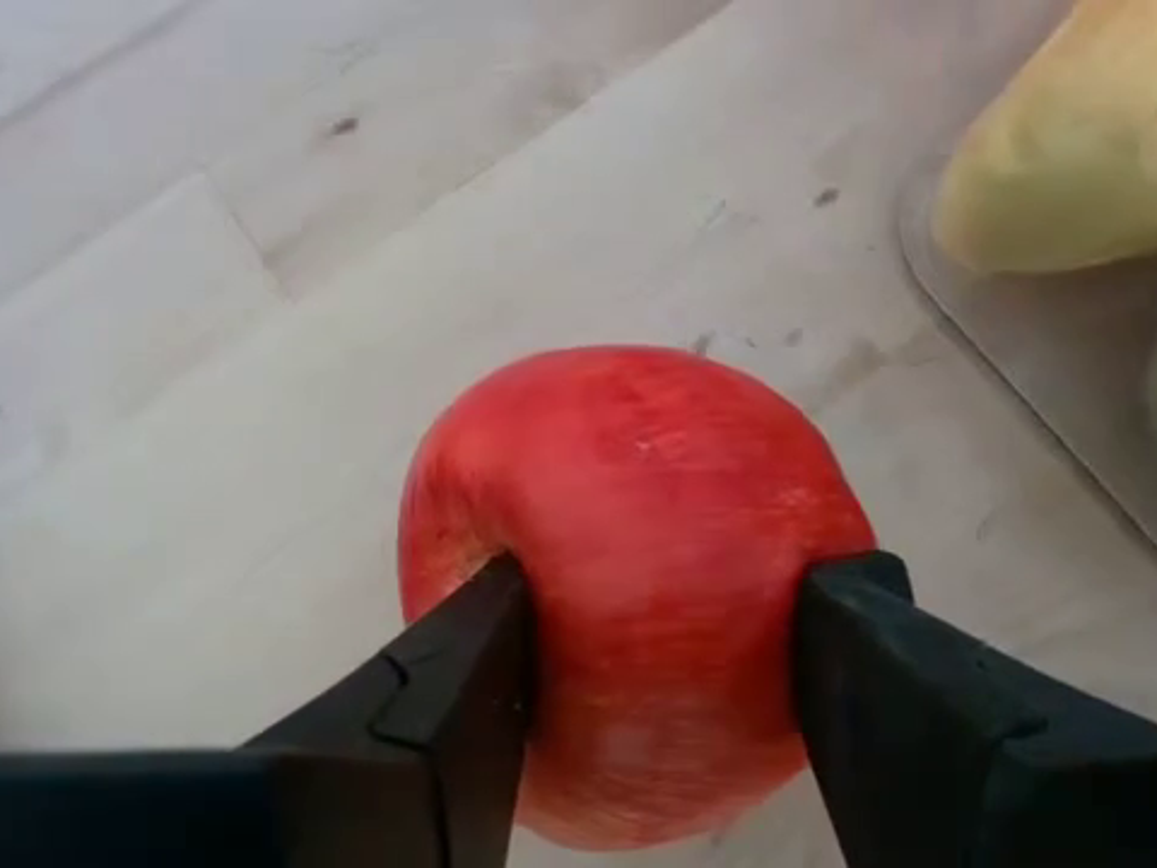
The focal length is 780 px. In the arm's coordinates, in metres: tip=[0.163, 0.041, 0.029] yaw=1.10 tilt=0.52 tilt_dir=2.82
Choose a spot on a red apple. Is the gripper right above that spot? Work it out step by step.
Red apple: pixel (630, 543)
Spot straight below the gripper: (649, 577)
Offset right in the image ≈ -0.002 m
Offset up in the image ≈ 0.004 m
Image right, in the arm's axes = (cos(yaw), sin(yaw)) = (cos(1.10), sin(1.10)) = (0.454, 0.891)
Image up, in the arm's axes = (-sin(yaw), cos(yaw)) = (-0.891, 0.454)
Move = offset right * image right + offset up * image up = -0.002 * (0.454, 0.891) + 0.004 * (-0.891, 0.454) = (-0.004, 0.000) m
Target = tip + move = (0.163, 0.041) + (-0.004, 0.000) = (0.159, 0.041) m
Length of the move = sqrt((-0.004)^2 + 0.000^2) = 0.004 m
Lined up (within 0.02 m)? 0.004 < 0.02, so yes
